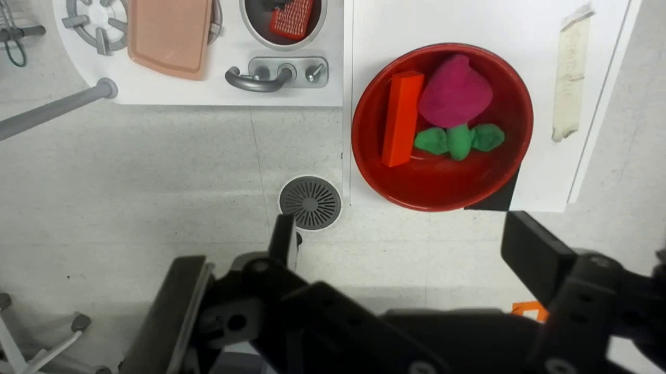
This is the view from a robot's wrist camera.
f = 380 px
Input: How far away from the viewer does the point at x=483, y=280 sit (millimeters)? Answer in JSON.
Output: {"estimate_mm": 1468}
Input: Could you estimate how far the point at x=537, y=24 is from the camera (millimeters)? Answer in JSON.
Output: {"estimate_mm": 347}
Input: Estimate depth: the bowl at x=442, y=190. Report lengths in millimeters. Answer in JSON.
Output: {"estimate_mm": 378}
